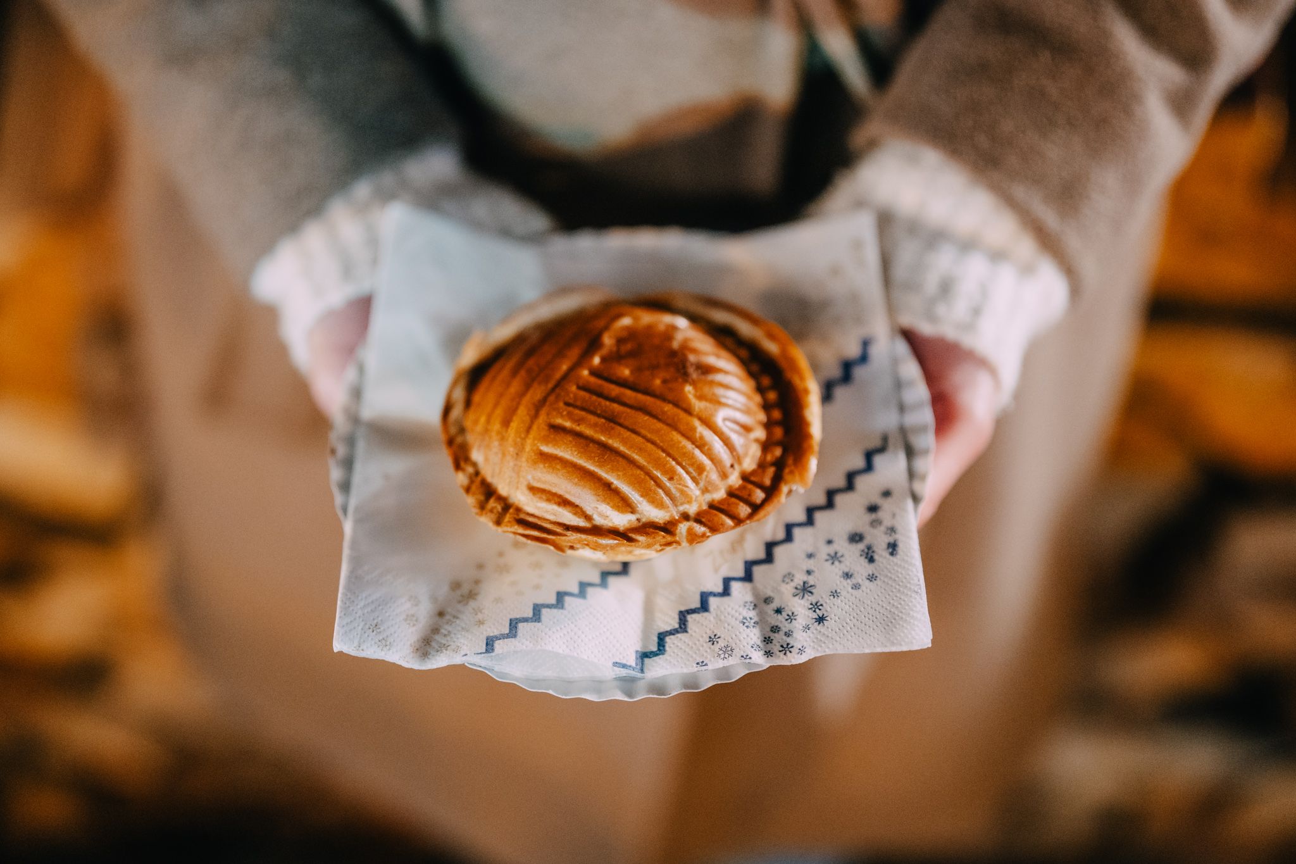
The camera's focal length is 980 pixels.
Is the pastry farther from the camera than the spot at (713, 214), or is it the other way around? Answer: The spot at (713, 214), by depth.
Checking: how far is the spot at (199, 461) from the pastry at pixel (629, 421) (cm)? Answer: Close to 22.0 centimeters.
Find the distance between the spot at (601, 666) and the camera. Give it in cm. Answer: It's roughly 25.1 centimeters from the lens.
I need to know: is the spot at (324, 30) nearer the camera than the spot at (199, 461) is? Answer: yes
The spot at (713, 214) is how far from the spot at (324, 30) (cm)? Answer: Best guess: 14.4 centimeters.
